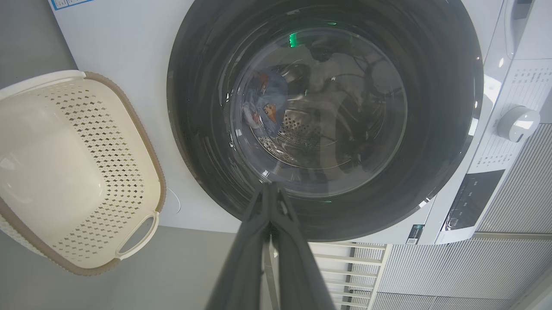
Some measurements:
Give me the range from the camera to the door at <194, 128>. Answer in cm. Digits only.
34.2
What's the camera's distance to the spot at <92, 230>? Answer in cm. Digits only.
36.8
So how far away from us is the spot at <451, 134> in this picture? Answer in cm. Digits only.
26.9
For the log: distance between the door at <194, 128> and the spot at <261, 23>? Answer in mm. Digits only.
188
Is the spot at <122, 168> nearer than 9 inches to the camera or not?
no
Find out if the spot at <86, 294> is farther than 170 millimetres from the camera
yes
